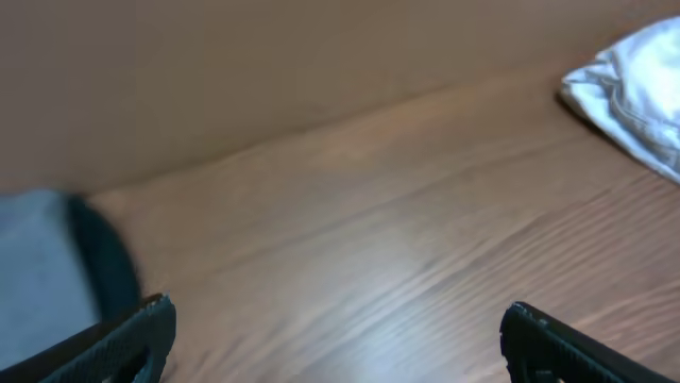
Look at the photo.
Along the tool axis, the grey garment at (48, 303) sits beyond the tool tip by 195 mm.
For the fingers to line up with the grey garment at (48, 303), the hand should shift 303 mm to the left.
